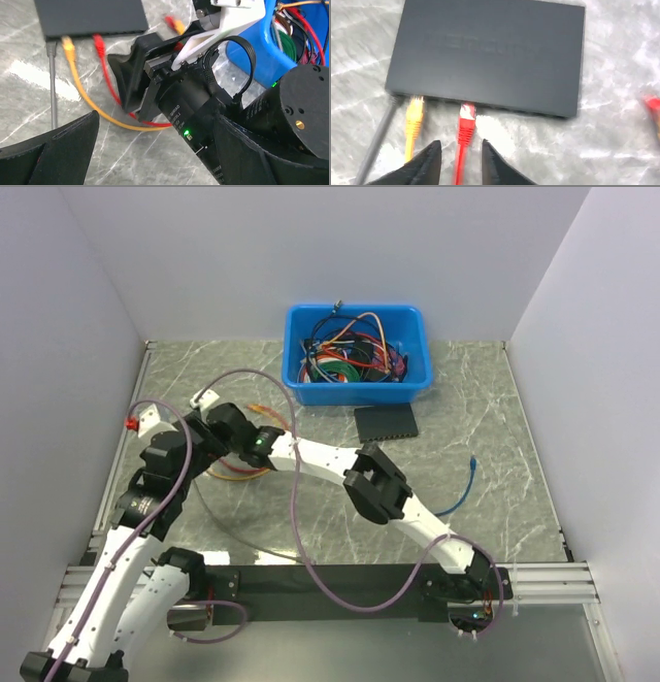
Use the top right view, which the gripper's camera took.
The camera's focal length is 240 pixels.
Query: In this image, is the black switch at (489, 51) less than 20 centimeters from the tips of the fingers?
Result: Yes
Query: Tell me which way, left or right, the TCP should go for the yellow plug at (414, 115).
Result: It's left for the yellow plug at (414, 115).
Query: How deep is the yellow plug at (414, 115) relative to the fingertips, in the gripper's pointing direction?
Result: I'd say 0.052 meters.
